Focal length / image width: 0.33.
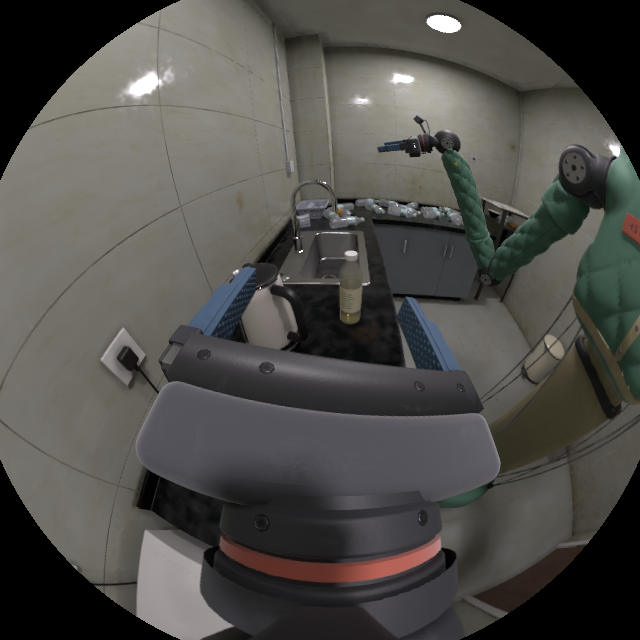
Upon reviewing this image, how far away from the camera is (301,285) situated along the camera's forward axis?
79.9 cm

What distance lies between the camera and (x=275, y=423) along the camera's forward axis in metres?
0.046

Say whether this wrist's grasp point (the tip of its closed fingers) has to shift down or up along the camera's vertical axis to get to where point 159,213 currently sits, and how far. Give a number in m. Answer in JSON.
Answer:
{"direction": "up", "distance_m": 0.225}

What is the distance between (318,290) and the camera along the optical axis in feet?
2.515

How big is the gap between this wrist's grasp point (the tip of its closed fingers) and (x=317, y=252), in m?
1.160

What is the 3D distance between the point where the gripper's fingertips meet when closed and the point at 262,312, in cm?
33.6

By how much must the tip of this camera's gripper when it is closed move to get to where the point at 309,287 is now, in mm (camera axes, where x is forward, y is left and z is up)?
(634, 48, 103)

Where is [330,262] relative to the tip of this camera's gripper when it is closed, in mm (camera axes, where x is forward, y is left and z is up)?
(1114, -57, 336)

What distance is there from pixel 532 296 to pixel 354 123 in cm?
231.4

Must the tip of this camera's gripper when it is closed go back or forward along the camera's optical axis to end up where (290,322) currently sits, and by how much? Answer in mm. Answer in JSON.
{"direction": "forward", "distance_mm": 382}

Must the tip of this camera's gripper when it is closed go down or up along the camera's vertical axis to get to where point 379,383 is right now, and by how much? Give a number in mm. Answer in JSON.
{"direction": "down", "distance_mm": 40}

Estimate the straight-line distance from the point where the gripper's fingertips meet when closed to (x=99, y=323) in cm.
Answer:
41.0

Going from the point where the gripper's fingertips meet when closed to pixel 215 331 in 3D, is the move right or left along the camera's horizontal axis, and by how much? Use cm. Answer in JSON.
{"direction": "left", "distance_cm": 5.6}

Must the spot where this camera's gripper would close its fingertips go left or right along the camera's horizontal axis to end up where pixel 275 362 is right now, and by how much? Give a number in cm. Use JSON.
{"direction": "left", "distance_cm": 2.2}

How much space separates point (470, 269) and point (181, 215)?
206.4 cm

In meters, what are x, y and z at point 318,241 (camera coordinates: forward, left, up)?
(1.226, 0.009, 0.480)

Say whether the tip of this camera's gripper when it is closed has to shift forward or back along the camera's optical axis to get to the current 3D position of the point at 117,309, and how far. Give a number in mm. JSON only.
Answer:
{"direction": "forward", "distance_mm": 118}

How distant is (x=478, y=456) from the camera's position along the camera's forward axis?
4.1 cm

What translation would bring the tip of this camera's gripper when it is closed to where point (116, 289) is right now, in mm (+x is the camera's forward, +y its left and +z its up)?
(112, 395, 38)

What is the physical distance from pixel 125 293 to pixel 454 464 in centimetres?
49.6
